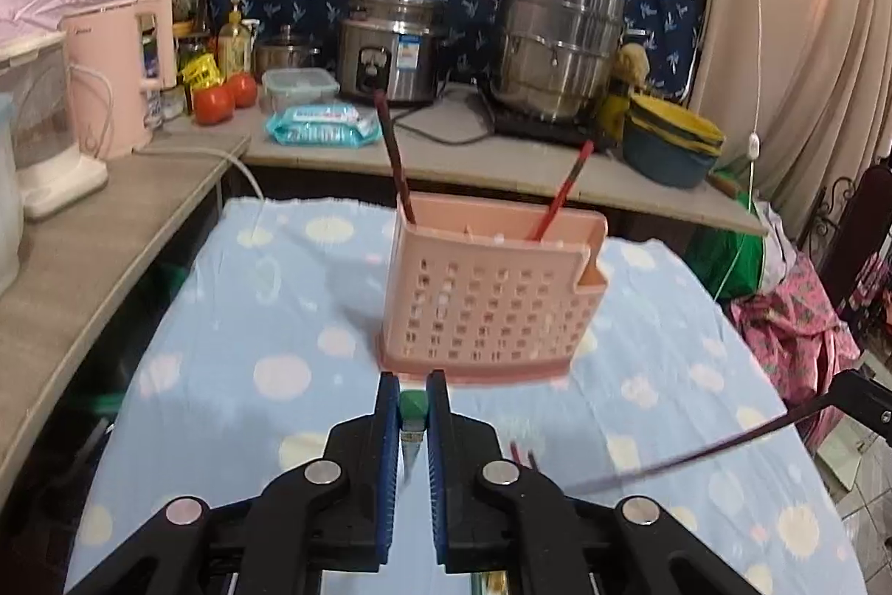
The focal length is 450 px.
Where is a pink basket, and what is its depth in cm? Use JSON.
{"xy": [482, 304], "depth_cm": 34.5}
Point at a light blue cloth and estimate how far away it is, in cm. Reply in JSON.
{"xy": [261, 354], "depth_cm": 38.1}
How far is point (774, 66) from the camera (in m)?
0.912
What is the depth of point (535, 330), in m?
0.370
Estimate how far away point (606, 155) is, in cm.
93.7
